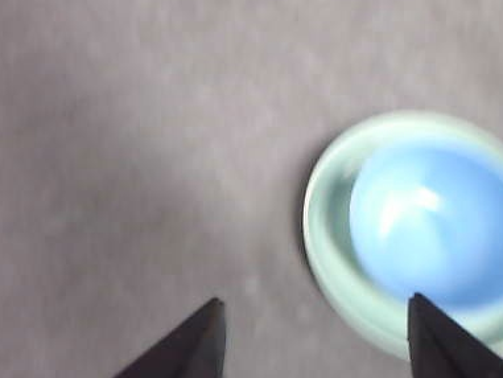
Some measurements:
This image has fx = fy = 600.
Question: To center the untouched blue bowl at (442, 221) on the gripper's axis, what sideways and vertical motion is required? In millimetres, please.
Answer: right by 99 millimetres, down by 136 millimetres

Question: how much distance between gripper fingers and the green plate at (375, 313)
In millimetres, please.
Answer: 326 millimetres

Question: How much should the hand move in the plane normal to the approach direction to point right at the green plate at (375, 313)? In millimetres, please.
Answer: right by 40 millimetres, down by 181 millimetres

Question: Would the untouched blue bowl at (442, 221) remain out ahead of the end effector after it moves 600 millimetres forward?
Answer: no

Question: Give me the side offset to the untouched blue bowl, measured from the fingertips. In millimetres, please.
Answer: right by 99 millimetres

